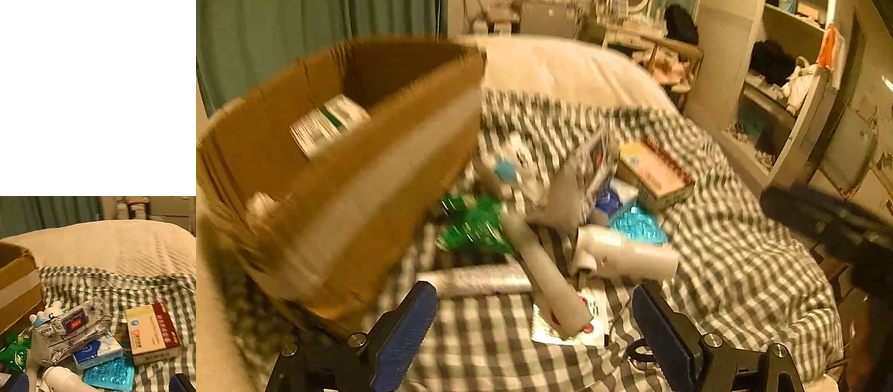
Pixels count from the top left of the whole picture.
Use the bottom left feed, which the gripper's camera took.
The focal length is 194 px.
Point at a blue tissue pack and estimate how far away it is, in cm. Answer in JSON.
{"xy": [97, 353], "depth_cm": 28.1}
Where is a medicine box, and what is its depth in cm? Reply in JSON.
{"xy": [152, 332], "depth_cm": 28.8}
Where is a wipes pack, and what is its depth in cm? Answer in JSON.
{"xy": [69, 329], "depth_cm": 27.0}
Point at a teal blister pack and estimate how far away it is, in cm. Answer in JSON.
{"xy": [109, 372], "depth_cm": 27.9}
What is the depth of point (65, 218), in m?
2.195
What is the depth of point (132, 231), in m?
0.537
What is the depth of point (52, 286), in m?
0.451
